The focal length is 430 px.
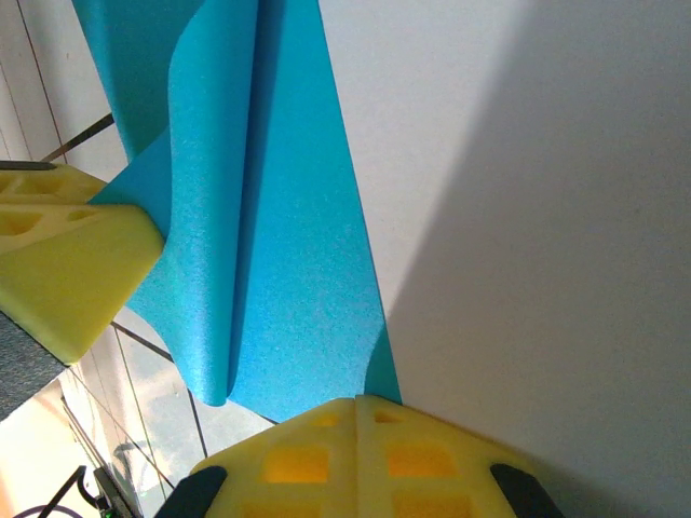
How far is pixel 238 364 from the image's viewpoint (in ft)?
0.43

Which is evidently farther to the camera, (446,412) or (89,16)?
(89,16)

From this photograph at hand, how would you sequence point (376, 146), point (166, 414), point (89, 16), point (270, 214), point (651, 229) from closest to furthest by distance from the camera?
point (651, 229) < point (376, 146) < point (270, 214) < point (89, 16) < point (166, 414)

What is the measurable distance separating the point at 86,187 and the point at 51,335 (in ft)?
0.14

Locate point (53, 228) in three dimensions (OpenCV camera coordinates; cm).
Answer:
(-6.8, -0.8, 9.8)

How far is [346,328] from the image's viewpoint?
0.295ft

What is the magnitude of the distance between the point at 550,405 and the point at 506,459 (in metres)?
0.01

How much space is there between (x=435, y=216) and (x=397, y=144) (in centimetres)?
1.3

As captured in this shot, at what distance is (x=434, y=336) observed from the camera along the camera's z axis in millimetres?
74

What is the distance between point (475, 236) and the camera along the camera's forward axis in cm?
6.3

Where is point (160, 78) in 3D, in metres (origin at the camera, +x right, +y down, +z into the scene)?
(-0.052, -0.053, 0.120)

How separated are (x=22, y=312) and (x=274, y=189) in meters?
0.06

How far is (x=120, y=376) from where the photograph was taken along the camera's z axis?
0.28 m

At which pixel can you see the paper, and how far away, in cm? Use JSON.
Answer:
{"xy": [280, 237], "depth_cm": 9.7}

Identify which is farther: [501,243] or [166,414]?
[166,414]

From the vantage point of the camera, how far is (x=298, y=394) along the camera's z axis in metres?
0.11

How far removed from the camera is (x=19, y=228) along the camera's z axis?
0.10m

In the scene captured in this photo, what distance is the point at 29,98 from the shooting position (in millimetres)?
250
